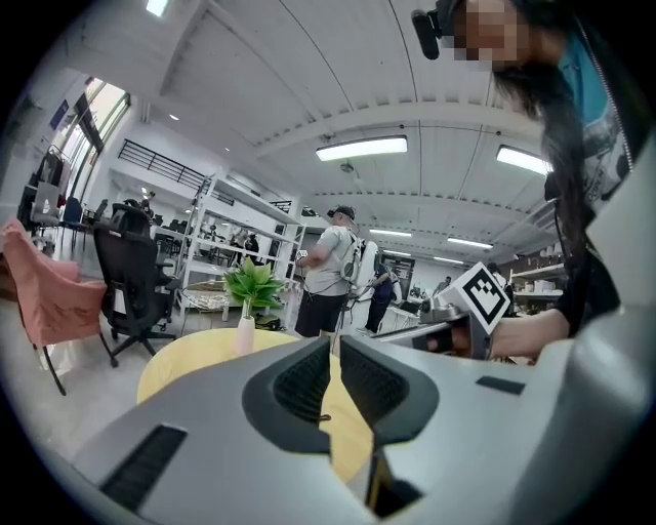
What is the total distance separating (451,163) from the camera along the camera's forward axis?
166.5cm

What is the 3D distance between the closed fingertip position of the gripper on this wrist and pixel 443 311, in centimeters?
13.2

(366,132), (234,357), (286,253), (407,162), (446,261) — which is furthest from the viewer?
(446,261)

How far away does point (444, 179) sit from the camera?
2.052 m

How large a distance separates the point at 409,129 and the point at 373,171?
1.075 meters

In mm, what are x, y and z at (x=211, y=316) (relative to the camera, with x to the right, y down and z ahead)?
(-1608, 752, 1727)

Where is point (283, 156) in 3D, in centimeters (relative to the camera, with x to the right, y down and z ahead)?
(-88.4, -197.1, 251.9)

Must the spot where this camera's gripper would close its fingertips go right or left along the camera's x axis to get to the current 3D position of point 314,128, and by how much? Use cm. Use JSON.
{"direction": "left", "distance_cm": 22.5}

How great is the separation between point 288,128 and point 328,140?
629mm

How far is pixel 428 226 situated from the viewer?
3.919m

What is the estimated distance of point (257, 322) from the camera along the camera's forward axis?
1953 millimetres

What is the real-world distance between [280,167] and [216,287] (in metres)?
2.628

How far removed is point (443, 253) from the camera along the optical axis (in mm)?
4920

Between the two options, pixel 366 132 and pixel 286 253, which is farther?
pixel 286 253

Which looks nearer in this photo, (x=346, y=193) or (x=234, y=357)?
(x=234, y=357)

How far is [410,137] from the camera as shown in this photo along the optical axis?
153.5 centimetres

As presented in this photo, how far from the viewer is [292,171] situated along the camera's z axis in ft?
9.843

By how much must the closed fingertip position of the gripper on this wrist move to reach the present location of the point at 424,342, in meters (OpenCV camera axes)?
(0.087, 0.030, 0.021)

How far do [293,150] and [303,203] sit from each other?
4.849ft

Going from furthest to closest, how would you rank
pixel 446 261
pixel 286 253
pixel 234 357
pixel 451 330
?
pixel 446 261
pixel 286 253
pixel 234 357
pixel 451 330

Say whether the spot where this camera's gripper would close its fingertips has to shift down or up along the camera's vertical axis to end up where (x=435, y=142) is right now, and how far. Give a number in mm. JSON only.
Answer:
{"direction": "up", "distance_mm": 1568}

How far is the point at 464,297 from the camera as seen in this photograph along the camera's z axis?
128 millimetres

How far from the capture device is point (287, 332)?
2152 millimetres

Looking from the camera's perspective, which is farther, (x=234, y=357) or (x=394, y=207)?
(x=394, y=207)

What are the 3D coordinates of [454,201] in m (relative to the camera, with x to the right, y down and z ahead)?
(2.410, -1.158, 2.420)

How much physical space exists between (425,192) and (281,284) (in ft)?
10.657

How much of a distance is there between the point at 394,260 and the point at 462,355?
20.523 ft
